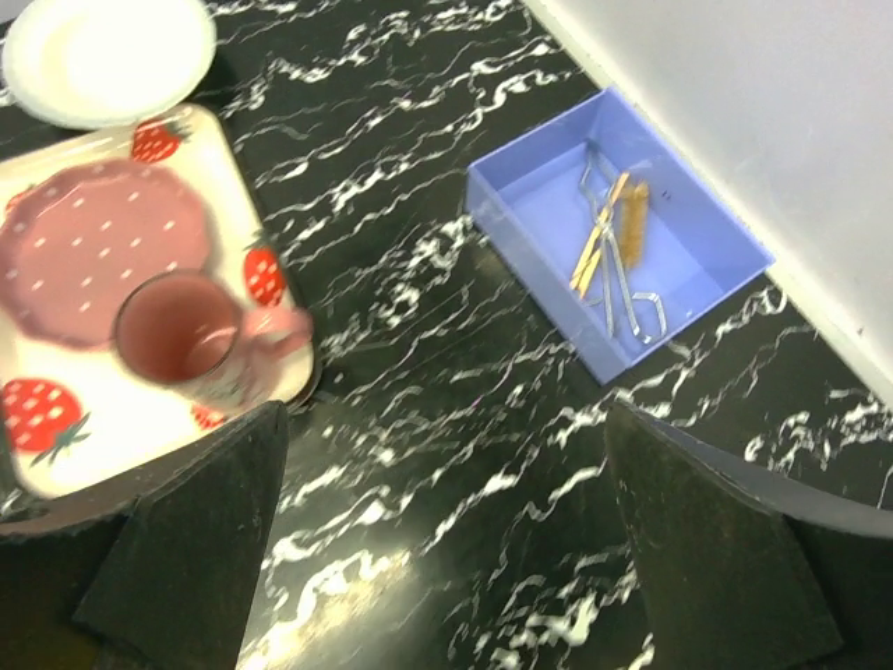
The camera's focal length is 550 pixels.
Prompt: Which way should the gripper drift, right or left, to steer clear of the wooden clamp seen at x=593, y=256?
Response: Left.

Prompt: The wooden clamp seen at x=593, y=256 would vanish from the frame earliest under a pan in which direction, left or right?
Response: Left.

